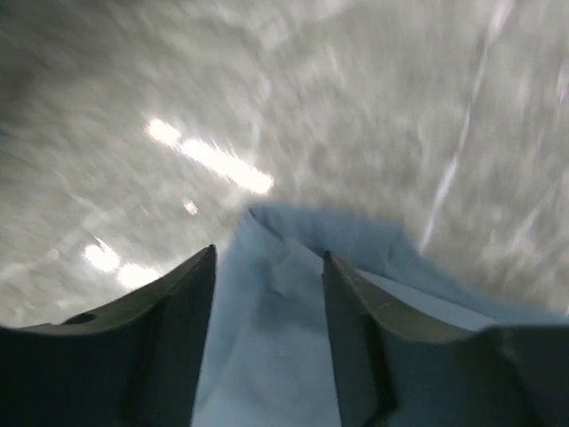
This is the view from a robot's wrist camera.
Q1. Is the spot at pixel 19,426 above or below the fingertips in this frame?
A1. below

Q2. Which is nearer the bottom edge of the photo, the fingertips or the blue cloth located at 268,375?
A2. the blue cloth located at 268,375

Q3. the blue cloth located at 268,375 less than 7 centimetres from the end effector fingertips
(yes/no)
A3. no

